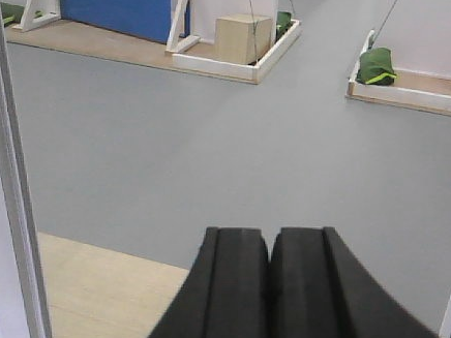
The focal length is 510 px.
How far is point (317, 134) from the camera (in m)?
2.398
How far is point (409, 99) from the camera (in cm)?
279.1
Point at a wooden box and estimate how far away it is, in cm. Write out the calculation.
Position in the image: (235, 40)
Endpoints: (244, 14), (244, 63)
Apparent size = 63 - 14 = 49 px
Real size ≈ 28.9 cm
Distance = focal length × real size / apparent size = 510 × 28.9 / 49 = 300.8 cm
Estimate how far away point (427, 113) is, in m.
2.723
